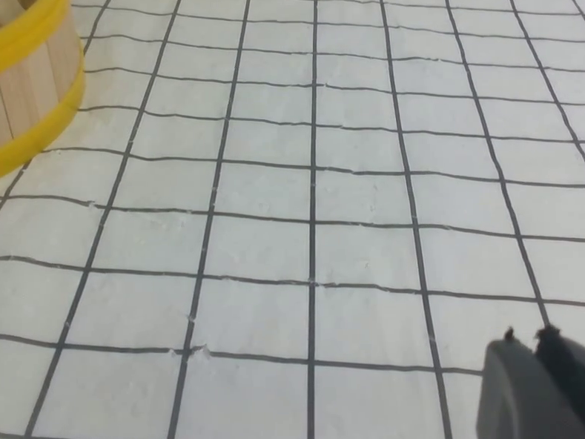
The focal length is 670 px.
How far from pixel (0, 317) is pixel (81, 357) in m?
0.040

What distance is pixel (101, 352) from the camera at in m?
0.254

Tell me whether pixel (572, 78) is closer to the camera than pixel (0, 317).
no

